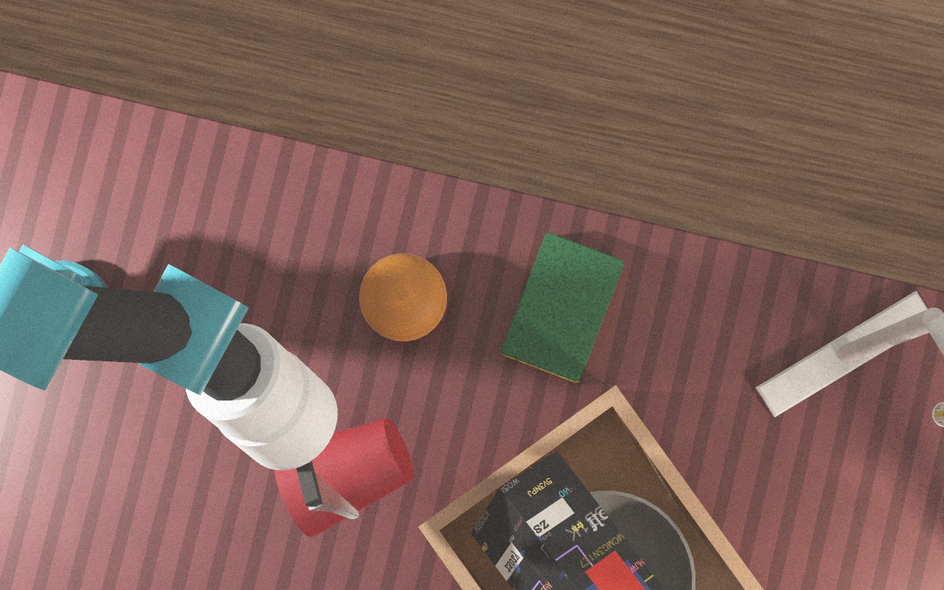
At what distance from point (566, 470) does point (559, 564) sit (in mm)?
80

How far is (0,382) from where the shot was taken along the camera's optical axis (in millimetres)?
1848

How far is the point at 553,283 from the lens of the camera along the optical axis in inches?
71.52

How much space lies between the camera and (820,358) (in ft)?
5.976

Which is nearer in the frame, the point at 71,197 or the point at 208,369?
the point at 208,369

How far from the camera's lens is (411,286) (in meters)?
1.779

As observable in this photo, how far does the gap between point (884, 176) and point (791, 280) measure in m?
0.772

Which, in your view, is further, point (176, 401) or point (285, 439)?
point (176, 401)

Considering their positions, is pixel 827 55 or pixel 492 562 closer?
pixel 492 562

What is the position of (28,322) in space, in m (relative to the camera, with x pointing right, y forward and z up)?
(-0.265, 1.275, -0.016)

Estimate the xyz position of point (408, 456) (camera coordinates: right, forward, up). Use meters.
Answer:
(-0.050, 1.666, -0.126)

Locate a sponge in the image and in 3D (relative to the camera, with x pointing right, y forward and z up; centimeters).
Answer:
(562,307), at (7.7, 181.5, -1.1)

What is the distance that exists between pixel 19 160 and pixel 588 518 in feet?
1.963

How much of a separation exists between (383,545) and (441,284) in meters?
0.231

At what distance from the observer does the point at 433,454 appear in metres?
1.834

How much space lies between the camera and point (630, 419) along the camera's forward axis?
1.758 m

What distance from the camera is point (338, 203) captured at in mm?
1855

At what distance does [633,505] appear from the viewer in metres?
1.789
